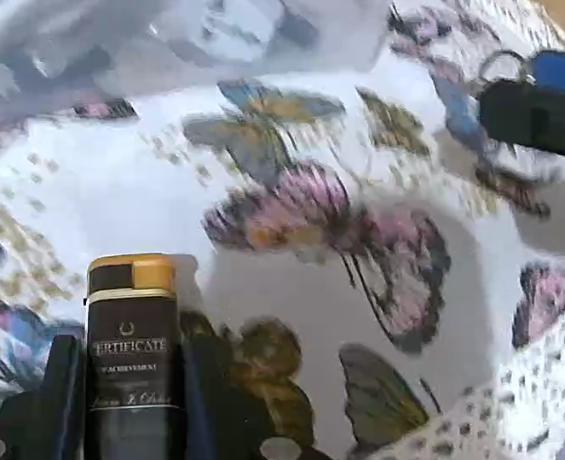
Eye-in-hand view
Identify the one closer to the camera: pixel column 76, row 361 or the butterfly cloth at column 49, row 180. Answer in a sentence. -> Of pixel column 76, row 361 and the butterfly cloth at column 49, row 180, the one in front from the camera's view is pixel column 76, row 361.
Identify the one closer to the camera: pixel column 71, row 252 or pixel column 75, row 163. Answer in a sentence. -> Of pixel column 71, row 252 and pixel column 75, row 163, the one in front from the camera's view is pixel column 71, row 252.
Identify the one closer to the camera: pixel column 391, row 363 or pixel column 268, row 190. Answer in a sentence. -> Of pixel column 391, row 363 and pixel column 268, row 190, the one in front from the camera's view is pixel column 391, row 363.
Identify the one closer to the camera: pixel column 128, row 126 or pixel column 302, row 328. Answer in a sentence. -> Of pixel column 128, row 126 and pixel column 302, row 328, the one in front from the camera's view is pixel column 302, row 328.
How much is the distance from the butterfly cloth at column 49, row 180 to pixel column 71, row 252? Answer in a sentence. -> The Euclidean distance from the butterfly cloth at column 49, row 180 to pixel column 71, row 252 measures 1.3in.
